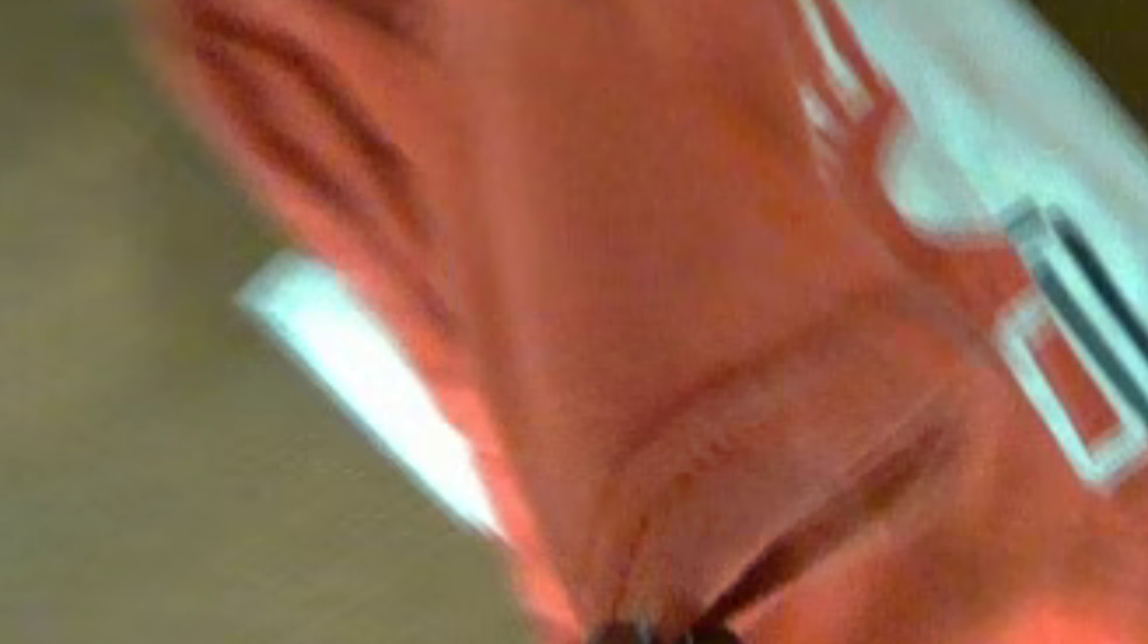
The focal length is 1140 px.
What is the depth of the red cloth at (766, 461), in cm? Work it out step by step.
Actual size ≈ 16.7 cm
Edges: (544, 630), (1021, 269)
Size in the image = √((1021 − 544)² + (630 − 269)²) = 598 px
Distance = focal length × actual size ÷ size in the image = 1140 × 16.7 ÷ 598 = 31.8 cm
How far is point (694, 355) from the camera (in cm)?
30.3
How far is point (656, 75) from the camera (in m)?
0.32
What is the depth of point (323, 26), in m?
0.33
